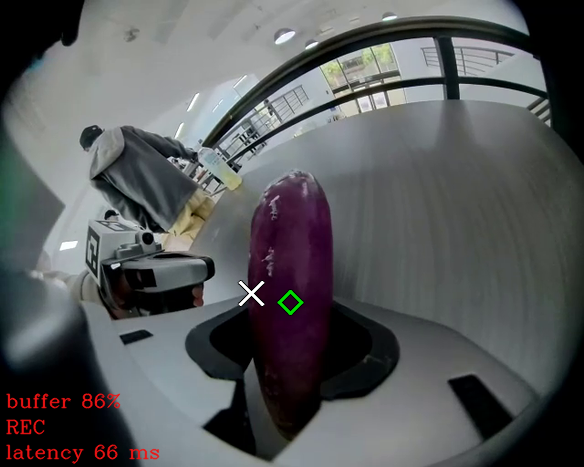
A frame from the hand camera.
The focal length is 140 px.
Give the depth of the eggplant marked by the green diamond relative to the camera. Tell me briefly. I'd say 5.4 centimetres.
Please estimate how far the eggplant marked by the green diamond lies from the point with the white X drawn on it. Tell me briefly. The distance is about 2.1 centimetres.
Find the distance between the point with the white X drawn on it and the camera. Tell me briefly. Looks like 6.1 centimetres.
